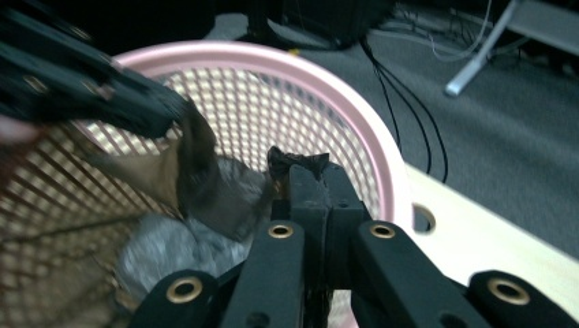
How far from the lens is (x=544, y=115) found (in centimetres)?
155.1

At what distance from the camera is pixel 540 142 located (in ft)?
4.72

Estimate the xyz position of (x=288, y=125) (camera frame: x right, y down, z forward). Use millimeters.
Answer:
(0, -37, 289)

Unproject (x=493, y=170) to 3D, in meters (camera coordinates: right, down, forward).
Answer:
(0.923, 0.029, 1.328)

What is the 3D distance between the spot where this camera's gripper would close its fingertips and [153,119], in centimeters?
10.2

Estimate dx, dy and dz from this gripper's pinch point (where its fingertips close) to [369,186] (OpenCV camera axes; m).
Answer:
(0.048, 0.010, 0.097)

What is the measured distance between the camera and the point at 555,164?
53.43 inches

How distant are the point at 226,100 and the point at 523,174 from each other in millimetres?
1520

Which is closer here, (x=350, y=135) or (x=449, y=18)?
(x=350, y=135)

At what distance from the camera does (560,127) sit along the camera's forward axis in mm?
1501

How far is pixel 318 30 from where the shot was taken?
176.1cm

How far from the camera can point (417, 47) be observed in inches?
73.38

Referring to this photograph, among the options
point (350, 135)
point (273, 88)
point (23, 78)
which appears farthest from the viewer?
point (273, 88)

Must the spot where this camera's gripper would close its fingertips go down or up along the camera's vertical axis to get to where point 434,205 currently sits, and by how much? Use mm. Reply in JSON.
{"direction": "down", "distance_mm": 61}

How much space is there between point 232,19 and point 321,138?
180.3 centimetres

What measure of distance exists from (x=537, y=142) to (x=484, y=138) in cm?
26.0

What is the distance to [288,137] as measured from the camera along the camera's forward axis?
0.979ft

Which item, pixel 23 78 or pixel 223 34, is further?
pixel 223 34

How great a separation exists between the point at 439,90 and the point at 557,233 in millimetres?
854

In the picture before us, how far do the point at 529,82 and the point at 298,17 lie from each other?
4.588ft

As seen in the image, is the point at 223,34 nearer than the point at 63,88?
No

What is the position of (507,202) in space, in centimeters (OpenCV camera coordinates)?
(91.2, 16.4, 123.0)

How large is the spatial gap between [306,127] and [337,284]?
20.6 centimetres

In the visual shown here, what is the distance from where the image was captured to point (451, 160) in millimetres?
1349

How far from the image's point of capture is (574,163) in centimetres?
136.7

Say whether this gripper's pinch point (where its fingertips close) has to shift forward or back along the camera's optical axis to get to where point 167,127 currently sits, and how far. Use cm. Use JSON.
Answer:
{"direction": "forward", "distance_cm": 5.6}

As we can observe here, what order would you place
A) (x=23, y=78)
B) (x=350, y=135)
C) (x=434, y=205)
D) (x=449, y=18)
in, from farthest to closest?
1. (x=449, y=18)
2. (x=434, y=205)
3. (x=350, y=135)
4. (x=23, y=78)
